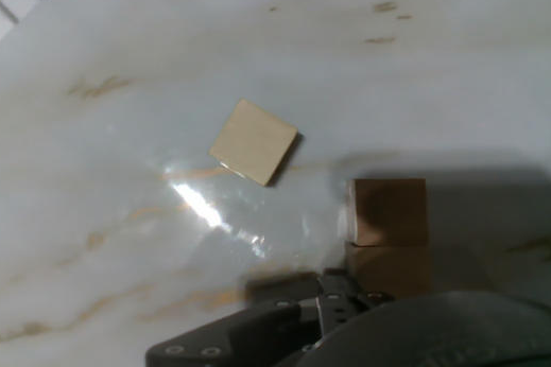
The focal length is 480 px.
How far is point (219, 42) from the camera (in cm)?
24.3
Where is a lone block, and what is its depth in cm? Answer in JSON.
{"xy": [254, 142], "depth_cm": 21.0}
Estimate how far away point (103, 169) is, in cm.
24.2
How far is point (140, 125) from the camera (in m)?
0.243
